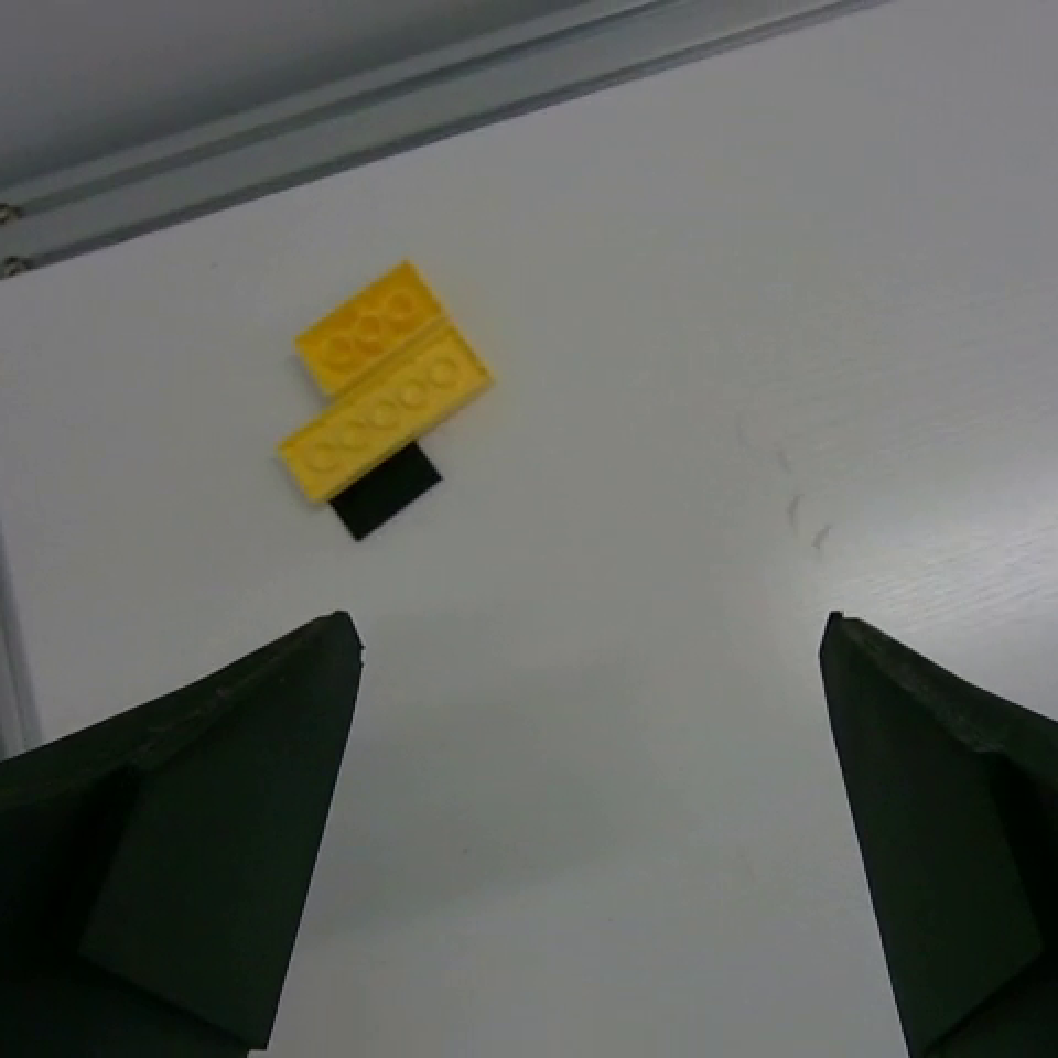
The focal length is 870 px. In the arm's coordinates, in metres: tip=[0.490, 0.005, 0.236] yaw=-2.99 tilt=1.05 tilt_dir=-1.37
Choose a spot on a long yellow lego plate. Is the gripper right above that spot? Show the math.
Long yellow lego plate: pixel (437, 373)
Where the gripper would land: (653, 667)
Error right in the image ≈ -0.093 m
Error up in the image ≈ 0.129 m
Image right, in the arm's axes = (cos(yaw), sin(yaw)) = (cos(-2.99), sin(-2.99)) = (-0.989, -0.151)
Image up, in the arm's axes = (-sin(yaw), cos(yaw)) = (0.151, -0.989)
Move = error right × image right + error up × image up = -0.093 × (-0.989, -0.151) + 0.129 × (0.151, -0.989) = (0.111, -0.114) m
New position = tip + move = (0.490, 0.005) + (0.111, -0.114) = (0.601, -0.109) m
Length of the move = √(0.111² + (-0.114)²) = 0.159 m
Lined up (within 0.02 m)? 0.159 ≥ 0.02, so no
